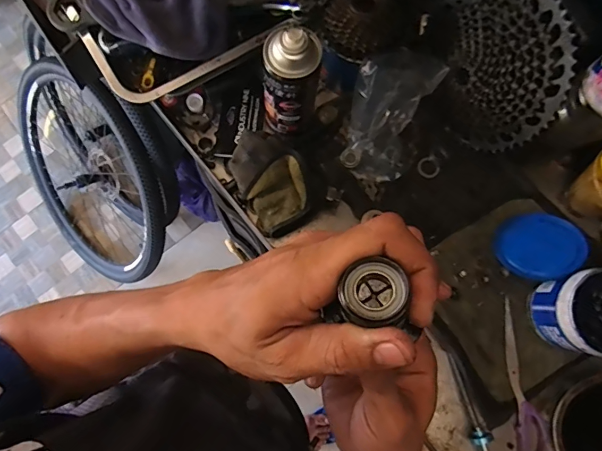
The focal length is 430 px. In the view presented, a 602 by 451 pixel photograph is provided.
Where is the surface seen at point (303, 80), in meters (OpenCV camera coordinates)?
(0.002, -0.159, 0.472)

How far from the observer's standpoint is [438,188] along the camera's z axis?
606 mm

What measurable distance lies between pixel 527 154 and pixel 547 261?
157mm

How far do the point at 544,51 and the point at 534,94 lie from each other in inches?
1.79

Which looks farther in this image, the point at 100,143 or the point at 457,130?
the point at 100,143

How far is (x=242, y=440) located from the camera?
0.40 metres

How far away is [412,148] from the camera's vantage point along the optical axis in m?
0.60

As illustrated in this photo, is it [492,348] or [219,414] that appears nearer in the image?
[219,414]

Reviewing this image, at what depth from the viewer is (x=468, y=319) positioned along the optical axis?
1.837 ft

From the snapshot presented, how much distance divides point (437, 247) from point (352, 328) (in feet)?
1.40

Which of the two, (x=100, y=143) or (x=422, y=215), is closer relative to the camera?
(x=422, y=215)

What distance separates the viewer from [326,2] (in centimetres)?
54.1

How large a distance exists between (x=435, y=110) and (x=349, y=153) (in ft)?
0.50

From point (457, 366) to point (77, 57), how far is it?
880mm

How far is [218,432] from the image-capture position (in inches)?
15.07

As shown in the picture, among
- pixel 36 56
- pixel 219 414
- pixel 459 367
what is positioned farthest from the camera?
pixel 36 56

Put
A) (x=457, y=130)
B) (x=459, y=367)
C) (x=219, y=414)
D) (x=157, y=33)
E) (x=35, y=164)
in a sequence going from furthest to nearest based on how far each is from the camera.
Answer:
(x=35, y=164) → (x=457, y=130) → (x=459, y=367) → (x=157, y=33) → (x=219, y=414)

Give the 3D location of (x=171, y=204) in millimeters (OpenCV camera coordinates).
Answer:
(-347, -56, 1128)

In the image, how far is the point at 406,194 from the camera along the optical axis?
1.914 ft

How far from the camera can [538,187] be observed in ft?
1.99

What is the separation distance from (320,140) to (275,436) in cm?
38.0

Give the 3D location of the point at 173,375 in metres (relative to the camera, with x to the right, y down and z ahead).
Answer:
(-0.132, 0.155, 0.432)

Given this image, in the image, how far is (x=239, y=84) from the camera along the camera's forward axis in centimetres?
61.5
